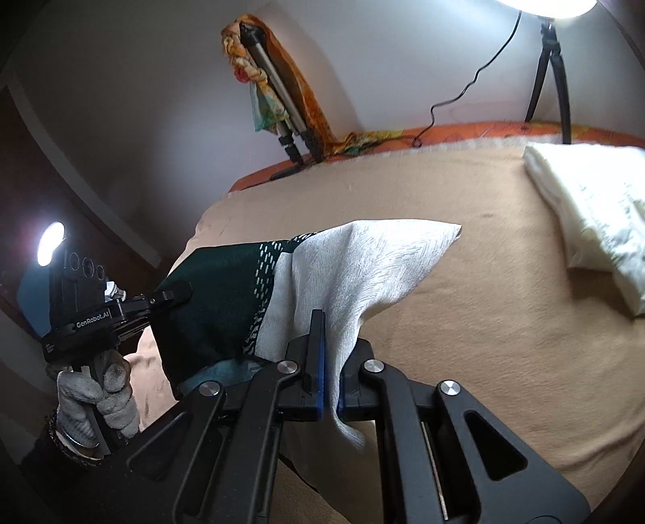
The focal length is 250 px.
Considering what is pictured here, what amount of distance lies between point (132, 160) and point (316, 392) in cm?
93.9

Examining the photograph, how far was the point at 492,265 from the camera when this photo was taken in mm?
163

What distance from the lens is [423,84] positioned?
12.54 inches

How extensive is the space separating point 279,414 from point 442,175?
0.328 m

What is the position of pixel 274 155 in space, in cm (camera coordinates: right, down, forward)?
(-10.9, -23.3, 50.7)

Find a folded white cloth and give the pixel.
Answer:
(597,218)

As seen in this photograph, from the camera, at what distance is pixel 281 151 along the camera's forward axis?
1.628 feet

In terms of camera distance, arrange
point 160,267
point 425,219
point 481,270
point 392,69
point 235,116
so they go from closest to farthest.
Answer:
point 481,270 → point 425,219 → point 392,69 → point 235,116 → point 160,267

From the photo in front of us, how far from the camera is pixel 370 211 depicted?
0.997 ft

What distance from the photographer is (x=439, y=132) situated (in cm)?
36.2

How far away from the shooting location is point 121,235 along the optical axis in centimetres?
91.7

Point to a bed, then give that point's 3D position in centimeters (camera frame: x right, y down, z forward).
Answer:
(484, 282), at (12.0, 1.6, 15.7)

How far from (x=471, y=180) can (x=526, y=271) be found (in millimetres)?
158

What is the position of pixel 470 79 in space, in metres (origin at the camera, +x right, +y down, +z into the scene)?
(0.247, -0.305, 0.276)

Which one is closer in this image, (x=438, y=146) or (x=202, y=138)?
(x=438, y=146)

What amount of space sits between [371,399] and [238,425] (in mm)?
40

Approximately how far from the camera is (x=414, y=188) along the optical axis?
0.298 m

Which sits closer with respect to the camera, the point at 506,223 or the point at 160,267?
the point at 506,223

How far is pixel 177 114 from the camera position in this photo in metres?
0.469
